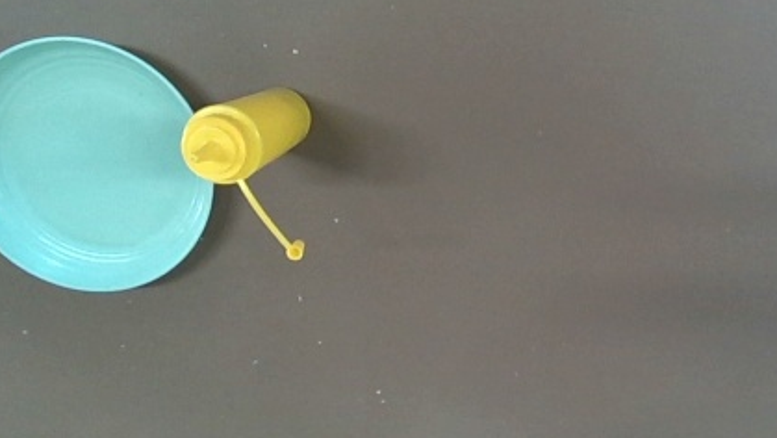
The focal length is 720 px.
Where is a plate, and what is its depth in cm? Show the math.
Location: (69, 162)
Edges: (42, 40), (113, 290)
Size in pixels = √((113 − 42)² + (290 − 40)²) = 260 px
True size ≈ 19.7 cm
Distance from the camera = focal length × true size ÷ size in pixels = 720 × 19.7 ÷ 260 = 54.6 cm
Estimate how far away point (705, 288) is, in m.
0.603
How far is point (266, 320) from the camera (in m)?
0.606
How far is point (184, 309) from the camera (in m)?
0.603
